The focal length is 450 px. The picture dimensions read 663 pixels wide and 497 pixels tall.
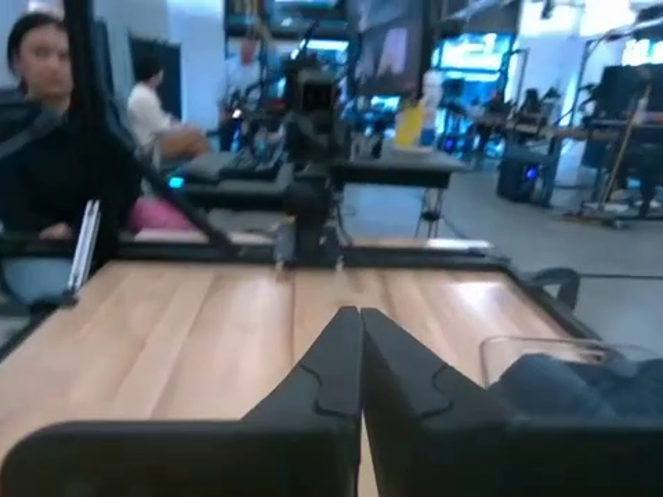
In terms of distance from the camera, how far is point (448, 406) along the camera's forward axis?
6.2 centimetres

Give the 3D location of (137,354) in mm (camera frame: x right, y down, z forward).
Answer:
(-230, 125, 523)

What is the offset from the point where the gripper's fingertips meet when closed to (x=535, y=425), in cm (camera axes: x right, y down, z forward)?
(0.9, -0.4, -7.1)

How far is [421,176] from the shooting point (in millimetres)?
1120

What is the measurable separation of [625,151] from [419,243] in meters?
4.560

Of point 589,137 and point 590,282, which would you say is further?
point 589,137

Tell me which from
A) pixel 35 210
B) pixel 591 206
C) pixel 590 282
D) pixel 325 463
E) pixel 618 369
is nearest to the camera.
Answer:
pixel 325 463

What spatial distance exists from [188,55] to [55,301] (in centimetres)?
480.5

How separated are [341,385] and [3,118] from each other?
3.348 feet

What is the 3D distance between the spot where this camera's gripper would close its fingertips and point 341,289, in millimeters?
617

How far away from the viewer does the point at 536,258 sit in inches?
131.07

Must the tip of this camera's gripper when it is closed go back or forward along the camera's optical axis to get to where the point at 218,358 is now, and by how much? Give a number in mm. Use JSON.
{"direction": "forward", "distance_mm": 419}

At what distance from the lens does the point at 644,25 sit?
4.797 meters

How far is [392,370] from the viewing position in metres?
0.075

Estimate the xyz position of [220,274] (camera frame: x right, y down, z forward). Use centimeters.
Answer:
(-18.8, 4.3, 75.3)

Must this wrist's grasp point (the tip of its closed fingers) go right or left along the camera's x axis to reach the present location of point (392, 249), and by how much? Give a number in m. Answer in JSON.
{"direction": "right", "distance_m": 0.111}

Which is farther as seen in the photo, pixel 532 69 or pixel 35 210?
pixel 532 69

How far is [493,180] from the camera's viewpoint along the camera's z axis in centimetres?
558.3

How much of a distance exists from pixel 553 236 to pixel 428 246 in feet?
11.152

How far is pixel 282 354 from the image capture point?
21.49 inches

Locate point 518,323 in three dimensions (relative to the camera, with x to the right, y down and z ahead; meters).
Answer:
(0.272, 0.110, 0.658)

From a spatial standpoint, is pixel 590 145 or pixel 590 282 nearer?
pixel 590 282

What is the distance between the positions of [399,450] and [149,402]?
44.1 centimetres

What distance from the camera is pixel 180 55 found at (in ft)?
15.244

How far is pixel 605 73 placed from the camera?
4.748 meters

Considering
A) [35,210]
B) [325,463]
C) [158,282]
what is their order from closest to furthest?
[325,463] < [158,282] < [35,210]

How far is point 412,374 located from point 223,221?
1.018 meters
